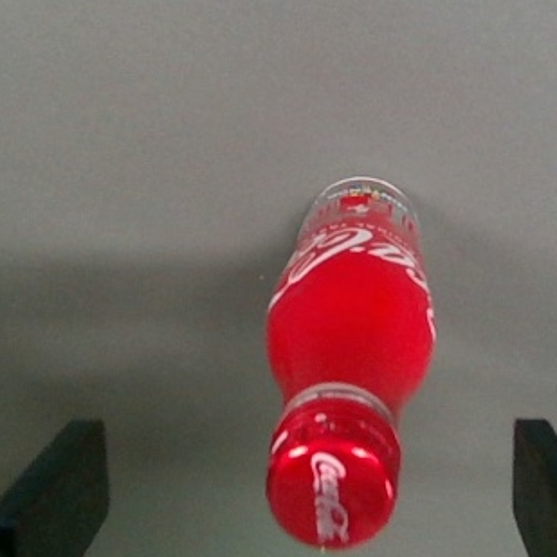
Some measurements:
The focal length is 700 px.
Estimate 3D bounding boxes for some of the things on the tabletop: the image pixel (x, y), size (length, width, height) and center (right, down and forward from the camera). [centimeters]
- red coca-cola bottle: [350, 332], [4.7, 4.1, 17.8], [2.4, 0.1, 22.8] cm

